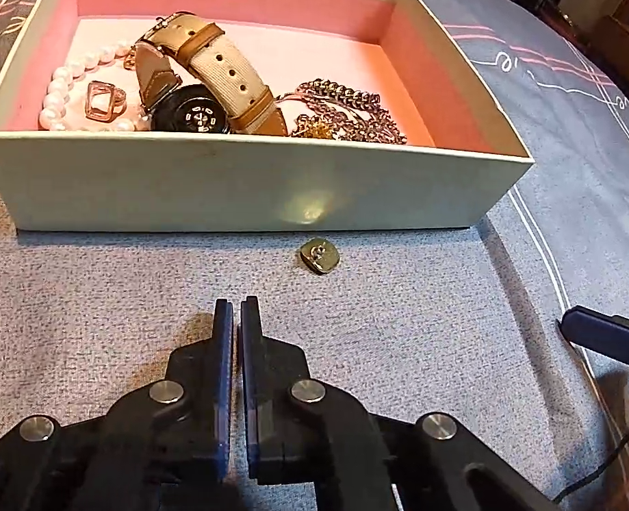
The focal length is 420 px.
**Give me the range from the camera to the point at (196, 366).**
0.089 meters

**Order the point at (42, 222) and the point at (530, 346) by distance to the camera: which is closest?**
the point at (42, 222)

**Need depth of the point at (378, 214) from the camera.**
0.160 meters

**Is it the case that the point at (389, 368) lies farther from the camera than the point at (205, 44)? Yes or no?**
yes

**Camera distance of the point at (92, 225)?**
0.126 meters

**distance the point at (389, 368) and the point at (42, 222)**
0.129 meters

